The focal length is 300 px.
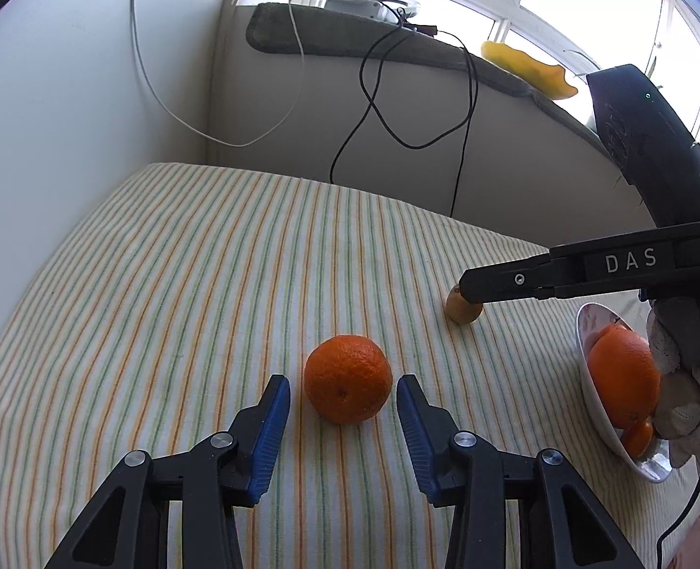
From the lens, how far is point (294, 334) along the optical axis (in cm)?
15.5

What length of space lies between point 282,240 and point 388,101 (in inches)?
11.84

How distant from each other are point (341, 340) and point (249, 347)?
52 mm

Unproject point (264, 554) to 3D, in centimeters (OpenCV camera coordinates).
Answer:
(-3.2, 10.1, 7.6)

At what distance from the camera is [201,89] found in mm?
322

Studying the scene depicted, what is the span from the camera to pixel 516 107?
1.182ft

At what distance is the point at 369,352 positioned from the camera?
0.12m

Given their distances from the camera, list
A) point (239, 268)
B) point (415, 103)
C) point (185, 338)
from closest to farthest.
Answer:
point (185, 338), point (239, 268), point (415, 103)

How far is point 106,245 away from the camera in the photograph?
159mm

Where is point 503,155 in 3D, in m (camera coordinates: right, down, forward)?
(0.255, -0.218, 0.421)

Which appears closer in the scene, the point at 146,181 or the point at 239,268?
the point at 239,268

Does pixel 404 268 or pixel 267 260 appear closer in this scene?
pixel 267 260

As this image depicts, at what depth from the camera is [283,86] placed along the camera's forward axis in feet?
1.15

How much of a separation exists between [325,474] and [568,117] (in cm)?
58.9

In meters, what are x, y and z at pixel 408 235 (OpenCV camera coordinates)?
(0.048, -0.040, 0.243)

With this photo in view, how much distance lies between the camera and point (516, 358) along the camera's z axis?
7.18 inches

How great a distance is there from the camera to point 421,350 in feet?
0.55

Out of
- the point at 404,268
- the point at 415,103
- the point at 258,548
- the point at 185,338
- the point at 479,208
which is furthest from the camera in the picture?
the point at 479,208

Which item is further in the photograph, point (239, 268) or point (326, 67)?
point (326, 67)

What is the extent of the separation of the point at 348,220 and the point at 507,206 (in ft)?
1.29

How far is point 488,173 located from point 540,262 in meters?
0.41

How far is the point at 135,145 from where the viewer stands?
0.728ft

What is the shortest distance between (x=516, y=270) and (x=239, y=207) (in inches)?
7.75
